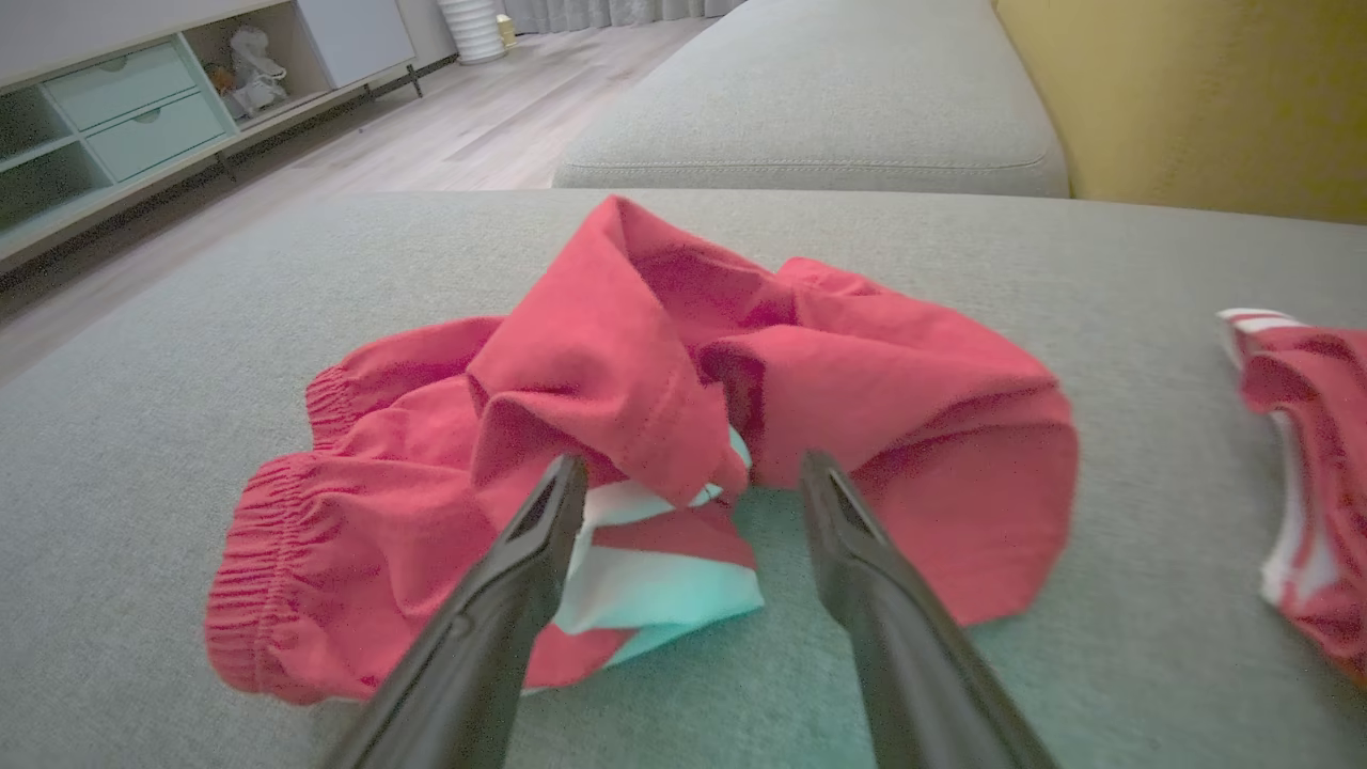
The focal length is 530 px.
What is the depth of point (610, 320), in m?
0.119
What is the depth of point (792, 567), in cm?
16.9
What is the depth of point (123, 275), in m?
1.481
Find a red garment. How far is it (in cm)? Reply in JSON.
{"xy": [662, 343], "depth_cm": 11.7}
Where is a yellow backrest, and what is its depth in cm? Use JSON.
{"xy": [1203, 92], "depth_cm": 36.4}
